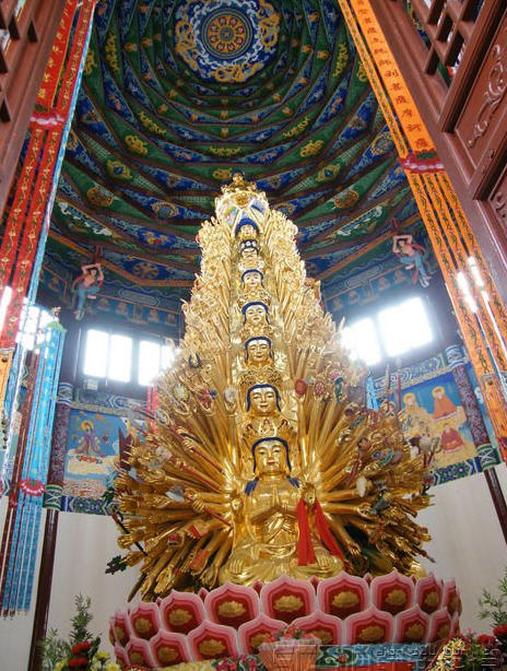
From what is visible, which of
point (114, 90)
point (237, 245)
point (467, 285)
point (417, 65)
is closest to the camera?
point (417, 65)

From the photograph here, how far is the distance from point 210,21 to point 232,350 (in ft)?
22.7

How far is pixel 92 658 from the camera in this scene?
3.10m

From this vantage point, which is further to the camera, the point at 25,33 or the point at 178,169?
the point at 178,169

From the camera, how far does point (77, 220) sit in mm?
8984

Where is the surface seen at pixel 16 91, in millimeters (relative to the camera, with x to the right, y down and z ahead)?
(-1256, -1297, 3002)

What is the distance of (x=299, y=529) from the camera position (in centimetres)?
400

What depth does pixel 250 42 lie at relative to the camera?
987 centimetres

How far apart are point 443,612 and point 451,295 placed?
2.28 metres

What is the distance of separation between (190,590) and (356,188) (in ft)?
23.8

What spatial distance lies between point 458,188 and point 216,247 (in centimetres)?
411

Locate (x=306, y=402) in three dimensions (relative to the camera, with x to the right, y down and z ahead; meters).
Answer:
(0.46, 0.58, 4.91)

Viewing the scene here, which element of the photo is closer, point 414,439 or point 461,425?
point 414,439

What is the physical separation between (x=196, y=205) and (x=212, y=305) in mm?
4497

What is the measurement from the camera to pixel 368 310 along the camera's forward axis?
9469 mm

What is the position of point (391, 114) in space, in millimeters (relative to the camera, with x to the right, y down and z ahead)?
(1334, -2136, 5457)

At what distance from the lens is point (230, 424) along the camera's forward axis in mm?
4895

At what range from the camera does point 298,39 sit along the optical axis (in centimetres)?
954

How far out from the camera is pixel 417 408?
26.8 feet

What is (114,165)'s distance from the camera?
9.14 m

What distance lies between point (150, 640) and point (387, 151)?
7828 mm

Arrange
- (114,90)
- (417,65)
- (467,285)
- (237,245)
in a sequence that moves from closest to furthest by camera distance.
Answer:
(417,65)
(467,285)
(237,245)
(114,90)

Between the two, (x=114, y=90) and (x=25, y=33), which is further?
(x=114, y=90)
